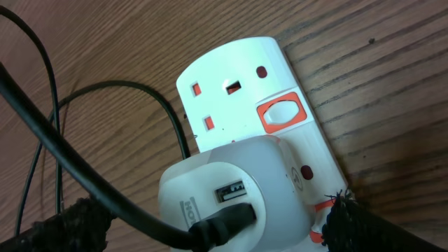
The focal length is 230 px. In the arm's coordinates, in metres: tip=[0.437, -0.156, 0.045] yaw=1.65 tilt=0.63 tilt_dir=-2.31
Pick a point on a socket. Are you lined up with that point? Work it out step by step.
Socket: pixel (245, 84)
Where the gripper would land if it went straight down: (221, 208)
Offset right in the image ~ 0.000 m
Offset up in the image ~ 0.057 m
Image right, in the arm's axes = (cos(yaw), sin(yaw)) = (cos(1.65), sin(1.65)) = (-0.079, 0.997)
Image up, in the arm's axes = (-sin(yaw), cos(yaw)) = (-0.997, -0.079)
Move = offset right * image right + offset up * image up = 0.000 * (-0.079, 0.997) + 0.057 * (-0.997, -0.079) = (-0.057, -0.005) m
Goal = tip + move = (0.437, -0.156) + (-0.057, -0.005) = (0.380, -0.161) m
Length of the move = sqrt((-0.057)**2 + (-0.005)**2) = 0.057 m
Lined up (within 0.02 m)? 0.057 >= 0.02, so no
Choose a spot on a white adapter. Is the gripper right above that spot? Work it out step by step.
White adapter: pixel (280, 176)
Where the gripper would land if it went straight down: (221, 208)
Offset right in the image ~ 0.024 m
Offset up in the image ~ 0.016 m
Image right, in the arm's axes = (cos(yaw), sin(yaw)) = (cos(1.65), sin(1.65)) = (-0.079, 0.997)
Image up, in the arm's axes = (-sin(yaw), cos(yaw)) = (-0.997, -0.079)
Move = offset right * image right + offset up * image up = 0.024 * (-0.079, 0.997) + 0.016 * (-0.997, -0.079) = (-0.018, 0.023) m
Goal = tip + move = (0.437, -0.156) + (-0.018, 0.023) = (0.419, -0.133) m
Length of the move = sqrt((-0.018)**2 + 0.023**2) = 0.029 m
Lined up (within 0.02 m)? 0.029 >= 0.02, so no
